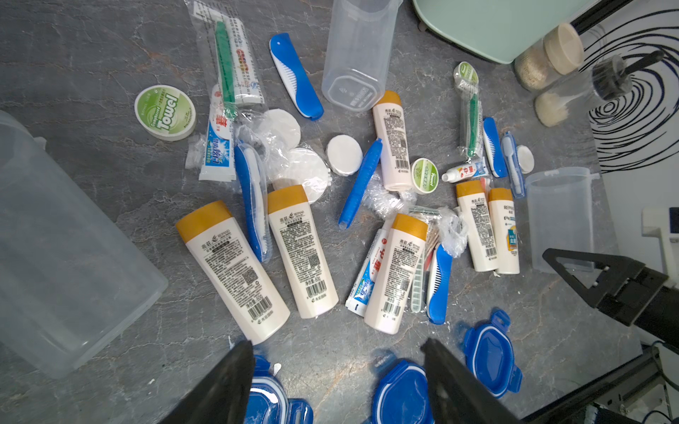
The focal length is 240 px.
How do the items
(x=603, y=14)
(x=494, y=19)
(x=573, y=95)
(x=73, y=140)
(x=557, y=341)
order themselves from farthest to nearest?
(x=603, y=14) → (x=573, y=95) → (x=557, y=341) → (x=494, y=19) → (x=73, y=140)

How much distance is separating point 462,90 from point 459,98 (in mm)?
15

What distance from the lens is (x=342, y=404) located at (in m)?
0.241

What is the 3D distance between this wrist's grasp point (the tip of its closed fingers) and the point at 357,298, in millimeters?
169

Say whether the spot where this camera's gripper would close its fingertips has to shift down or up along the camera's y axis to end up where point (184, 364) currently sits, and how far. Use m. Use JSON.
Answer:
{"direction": "down", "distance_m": 0.066}

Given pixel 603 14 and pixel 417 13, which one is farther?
pixel 603 14

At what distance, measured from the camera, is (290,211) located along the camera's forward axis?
0.226 m

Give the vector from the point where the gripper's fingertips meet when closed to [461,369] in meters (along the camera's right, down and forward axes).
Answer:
(0.038, -0.006, -0.022)

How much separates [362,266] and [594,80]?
0.496 meters

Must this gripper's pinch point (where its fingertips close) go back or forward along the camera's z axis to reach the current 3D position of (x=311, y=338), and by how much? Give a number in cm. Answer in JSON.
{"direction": "forward", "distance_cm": 14.5}

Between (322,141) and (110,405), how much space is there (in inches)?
11.08

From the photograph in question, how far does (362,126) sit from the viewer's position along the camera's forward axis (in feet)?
1.005

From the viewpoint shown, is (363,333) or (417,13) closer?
(363,333)

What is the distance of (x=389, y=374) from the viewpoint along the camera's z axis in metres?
0.260

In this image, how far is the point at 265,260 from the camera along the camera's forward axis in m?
0.224

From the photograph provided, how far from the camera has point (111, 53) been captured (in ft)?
0.693

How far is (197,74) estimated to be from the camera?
23.7cm

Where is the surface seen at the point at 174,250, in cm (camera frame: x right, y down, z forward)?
(-14.2, 2.9, 20.7)

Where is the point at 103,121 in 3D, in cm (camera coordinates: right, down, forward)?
(-19.9, -7.5, 20.2)

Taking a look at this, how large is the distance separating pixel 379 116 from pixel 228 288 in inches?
9.62

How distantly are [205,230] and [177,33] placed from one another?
0.192 meters

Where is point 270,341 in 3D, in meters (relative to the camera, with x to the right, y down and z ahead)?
(-0.063, 0.113, 0.225)

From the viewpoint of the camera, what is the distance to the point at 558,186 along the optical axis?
0.372 m

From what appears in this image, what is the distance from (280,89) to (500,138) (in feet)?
1.263

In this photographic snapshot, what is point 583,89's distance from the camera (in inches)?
16.14

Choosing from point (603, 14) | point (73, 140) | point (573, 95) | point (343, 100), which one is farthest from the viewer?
point (603, 14)

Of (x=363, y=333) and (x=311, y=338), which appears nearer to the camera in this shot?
(x=311, y=338)
